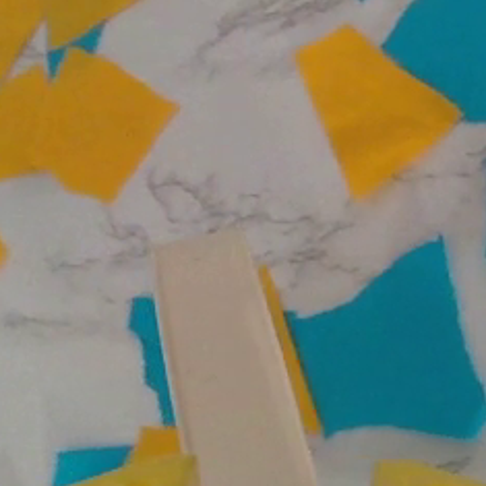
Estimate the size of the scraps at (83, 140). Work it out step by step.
True size ≈ 5.9 cm
Endpoints: (57, 179), (129, 73)
Size in the image = √((129 − 57)² + (179 − 73)²) = 128 px
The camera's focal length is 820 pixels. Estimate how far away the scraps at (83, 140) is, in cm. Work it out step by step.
Distance from the camera = focal length × true size / size in the image = 820 × 5.9 / 128 = 37.8 cm
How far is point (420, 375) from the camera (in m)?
0.292
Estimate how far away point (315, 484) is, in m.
0.146
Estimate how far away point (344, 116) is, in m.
0.341
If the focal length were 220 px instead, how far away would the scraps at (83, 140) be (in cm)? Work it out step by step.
Distance from the camera = focal length × true size / size in the image = 220 × 5.9 / 128 = 10.1 cm
